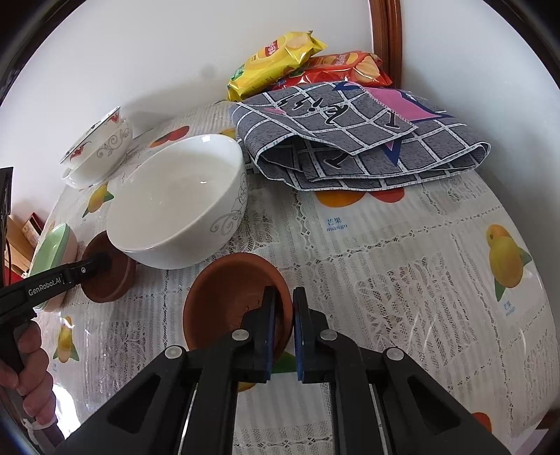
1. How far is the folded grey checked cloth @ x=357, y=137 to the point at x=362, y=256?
approx. 116 mm
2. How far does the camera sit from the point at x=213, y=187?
approx. 172 mm
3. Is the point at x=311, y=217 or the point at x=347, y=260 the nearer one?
the point at x=347, y=260
